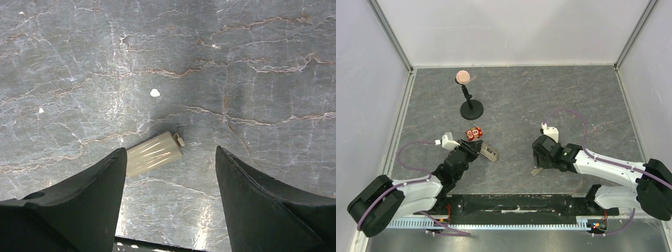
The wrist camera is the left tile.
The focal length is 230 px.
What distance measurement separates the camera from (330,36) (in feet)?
0.48

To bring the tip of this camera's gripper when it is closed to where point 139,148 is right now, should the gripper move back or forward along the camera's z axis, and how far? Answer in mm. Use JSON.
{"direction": "forward", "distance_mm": 38}

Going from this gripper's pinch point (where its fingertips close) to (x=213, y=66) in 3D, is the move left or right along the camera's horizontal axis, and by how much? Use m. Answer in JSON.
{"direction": "right", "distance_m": 0.031}

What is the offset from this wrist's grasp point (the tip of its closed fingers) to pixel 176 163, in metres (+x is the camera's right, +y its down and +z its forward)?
(0.006, 0.014, 0.043)

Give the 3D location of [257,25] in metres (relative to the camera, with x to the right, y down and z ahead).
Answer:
(0.060, -0.067, 0.150)

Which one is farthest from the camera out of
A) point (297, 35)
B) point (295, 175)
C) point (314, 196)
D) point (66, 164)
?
point (66, 164)

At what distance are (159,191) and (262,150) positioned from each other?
3.73 inches

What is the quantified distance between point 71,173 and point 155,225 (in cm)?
9.2

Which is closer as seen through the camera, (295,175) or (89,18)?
(89,18)

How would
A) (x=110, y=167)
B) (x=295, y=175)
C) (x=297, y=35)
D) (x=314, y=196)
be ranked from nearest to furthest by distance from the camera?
(x=314, y=196), (x=110, y=167), (x=297, y=35), (x=295, y=175)

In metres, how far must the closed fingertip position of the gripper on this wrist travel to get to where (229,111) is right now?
0.06

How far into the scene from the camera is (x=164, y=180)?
0.654 feet

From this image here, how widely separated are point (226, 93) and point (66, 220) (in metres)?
0.14

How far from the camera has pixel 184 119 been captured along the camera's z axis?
0.18 metres

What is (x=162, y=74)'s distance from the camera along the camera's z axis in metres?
0.17

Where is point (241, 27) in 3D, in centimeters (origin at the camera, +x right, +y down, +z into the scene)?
(5.0, -6.6, 15.2)

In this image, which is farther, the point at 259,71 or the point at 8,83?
the point at 8,83

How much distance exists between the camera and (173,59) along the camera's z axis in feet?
0.54

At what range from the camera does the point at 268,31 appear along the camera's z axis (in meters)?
0.15

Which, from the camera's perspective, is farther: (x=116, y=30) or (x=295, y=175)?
(x=295, y=175)

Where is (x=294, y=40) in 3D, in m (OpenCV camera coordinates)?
(0.085, -0.058, 0.150)

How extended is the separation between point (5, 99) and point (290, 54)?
226 millimetres

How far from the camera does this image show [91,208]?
85 millimetres

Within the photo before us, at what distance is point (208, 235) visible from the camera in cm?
21.4

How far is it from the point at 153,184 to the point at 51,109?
10.8cm

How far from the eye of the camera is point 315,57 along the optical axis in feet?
0.50

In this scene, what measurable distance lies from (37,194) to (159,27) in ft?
0.42
